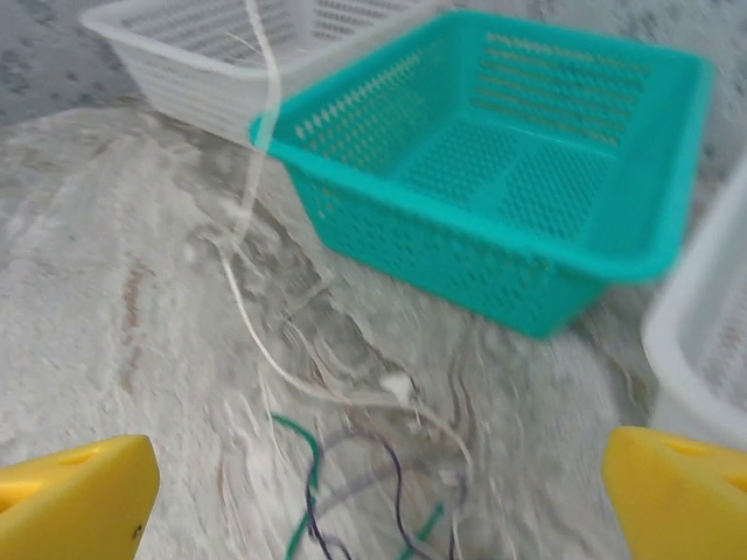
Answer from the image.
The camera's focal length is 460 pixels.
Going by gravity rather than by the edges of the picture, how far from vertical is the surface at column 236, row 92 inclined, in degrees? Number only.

21

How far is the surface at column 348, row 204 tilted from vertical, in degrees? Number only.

17

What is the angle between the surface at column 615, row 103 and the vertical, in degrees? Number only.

18

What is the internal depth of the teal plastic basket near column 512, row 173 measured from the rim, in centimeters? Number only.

10.3

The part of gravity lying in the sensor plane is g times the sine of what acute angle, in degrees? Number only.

44

